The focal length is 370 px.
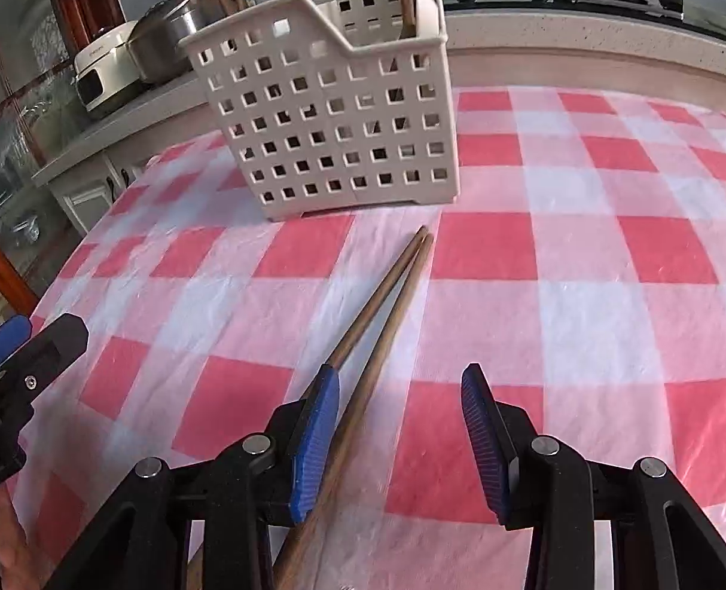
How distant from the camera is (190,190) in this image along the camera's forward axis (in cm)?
36.3

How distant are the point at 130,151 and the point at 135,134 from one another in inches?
2.28

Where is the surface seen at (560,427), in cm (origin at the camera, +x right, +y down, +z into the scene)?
(7.5, 5.2, 12.2)

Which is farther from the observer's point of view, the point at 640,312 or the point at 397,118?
the point at 397,118

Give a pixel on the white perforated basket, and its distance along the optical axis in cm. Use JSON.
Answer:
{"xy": [331, 130], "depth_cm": 20.2}

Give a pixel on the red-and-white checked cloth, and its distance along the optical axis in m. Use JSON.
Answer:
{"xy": [635, 250], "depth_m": 0.164}

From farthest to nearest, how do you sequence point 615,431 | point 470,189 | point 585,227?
point 470,189, point 585,227, point 615,431

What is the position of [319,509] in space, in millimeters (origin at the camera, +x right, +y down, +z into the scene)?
(-19, 83, 126)

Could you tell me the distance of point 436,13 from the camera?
0.471 feet

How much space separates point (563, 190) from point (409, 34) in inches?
5.56

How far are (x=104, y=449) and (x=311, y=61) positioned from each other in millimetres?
251

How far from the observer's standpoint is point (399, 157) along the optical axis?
209mm

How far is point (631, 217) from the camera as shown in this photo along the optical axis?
181mm

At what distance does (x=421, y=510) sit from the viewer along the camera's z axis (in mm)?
117

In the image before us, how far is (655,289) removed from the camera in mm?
145

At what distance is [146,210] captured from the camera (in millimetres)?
371

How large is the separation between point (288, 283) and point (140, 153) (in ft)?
1.93

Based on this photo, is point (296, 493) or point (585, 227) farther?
point (585, 227)

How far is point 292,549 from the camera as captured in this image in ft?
0.37
